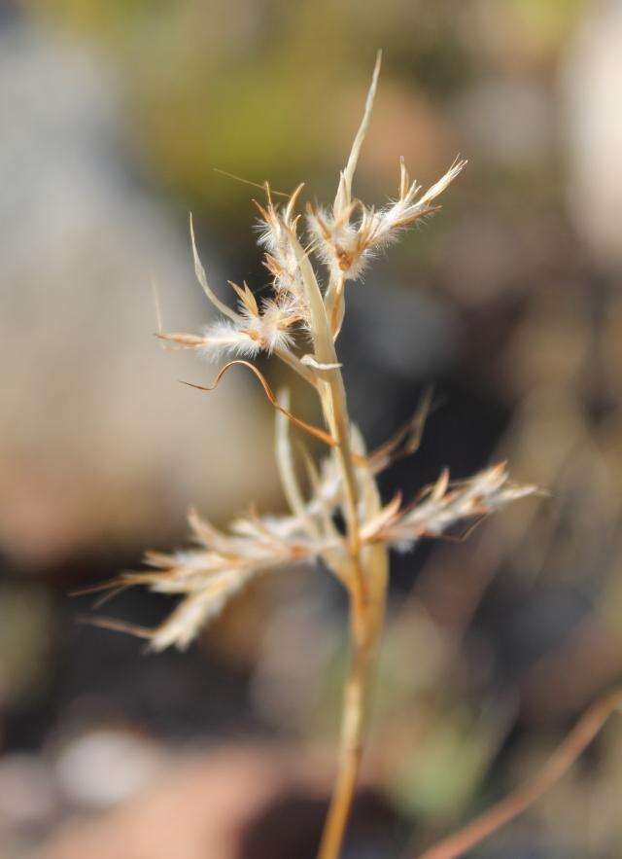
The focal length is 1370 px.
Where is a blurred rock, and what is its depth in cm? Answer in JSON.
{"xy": [107, 767], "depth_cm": 30.2}
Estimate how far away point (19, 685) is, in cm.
33.0
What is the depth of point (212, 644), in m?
0.361
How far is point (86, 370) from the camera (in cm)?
38.5
